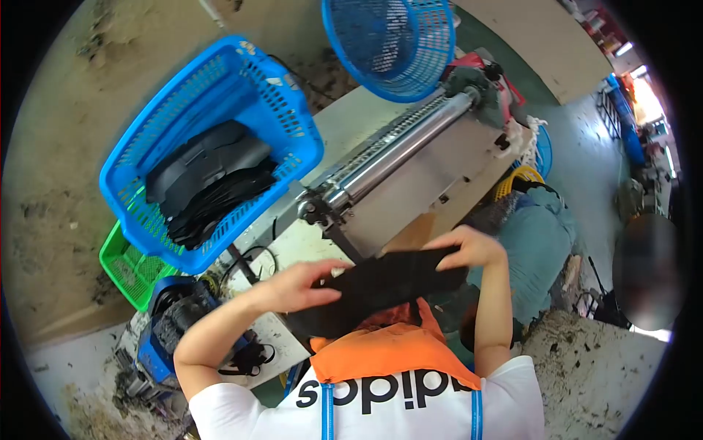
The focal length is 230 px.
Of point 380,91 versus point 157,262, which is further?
point 157,262

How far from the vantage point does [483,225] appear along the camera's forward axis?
86.2cm

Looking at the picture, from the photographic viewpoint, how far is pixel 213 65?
36.7 cm

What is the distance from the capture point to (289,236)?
2.082 ft

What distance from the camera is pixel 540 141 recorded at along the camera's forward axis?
1.09 meters

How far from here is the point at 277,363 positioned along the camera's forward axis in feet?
1.98

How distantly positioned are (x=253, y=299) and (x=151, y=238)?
41.8cm

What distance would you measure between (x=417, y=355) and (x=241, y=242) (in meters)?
0.59

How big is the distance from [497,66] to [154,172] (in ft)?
3.04

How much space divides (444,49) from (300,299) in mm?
893

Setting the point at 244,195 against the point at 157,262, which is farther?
the point at 157,262

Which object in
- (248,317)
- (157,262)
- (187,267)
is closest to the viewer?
(248,317)

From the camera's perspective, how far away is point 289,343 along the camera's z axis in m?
0.61

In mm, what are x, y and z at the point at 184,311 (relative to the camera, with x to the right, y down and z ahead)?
(-395, 211, 432)

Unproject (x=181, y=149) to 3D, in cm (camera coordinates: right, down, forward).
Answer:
(-45.4, -21.9, 48.8)

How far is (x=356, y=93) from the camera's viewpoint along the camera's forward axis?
25.83 inches

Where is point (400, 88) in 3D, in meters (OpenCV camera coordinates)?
(0.189, -0.452, 0.612)

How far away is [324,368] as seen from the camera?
232mm

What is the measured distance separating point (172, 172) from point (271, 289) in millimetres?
491

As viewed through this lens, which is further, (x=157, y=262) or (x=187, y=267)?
(x=157, y=262)

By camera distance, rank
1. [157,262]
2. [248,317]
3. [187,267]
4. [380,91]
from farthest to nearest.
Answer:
[157,262]
[380,91]
[187,267]
[248,317]

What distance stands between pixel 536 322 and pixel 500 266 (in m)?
1.72

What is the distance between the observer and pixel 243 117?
0.54m
